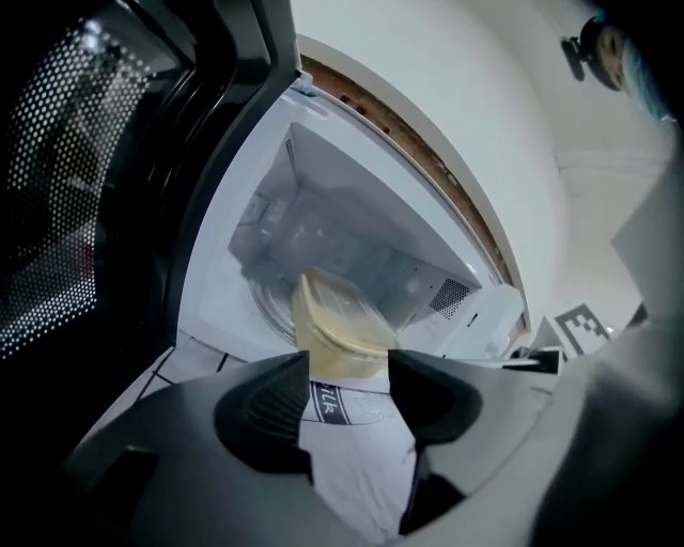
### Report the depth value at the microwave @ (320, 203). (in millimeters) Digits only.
358

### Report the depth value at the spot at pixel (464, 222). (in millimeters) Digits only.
138

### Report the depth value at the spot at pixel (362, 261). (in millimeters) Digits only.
426

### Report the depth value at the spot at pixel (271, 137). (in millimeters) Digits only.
87

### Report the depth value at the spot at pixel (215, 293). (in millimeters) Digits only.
125

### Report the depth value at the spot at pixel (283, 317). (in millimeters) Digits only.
177

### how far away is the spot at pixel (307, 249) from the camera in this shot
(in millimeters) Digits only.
388

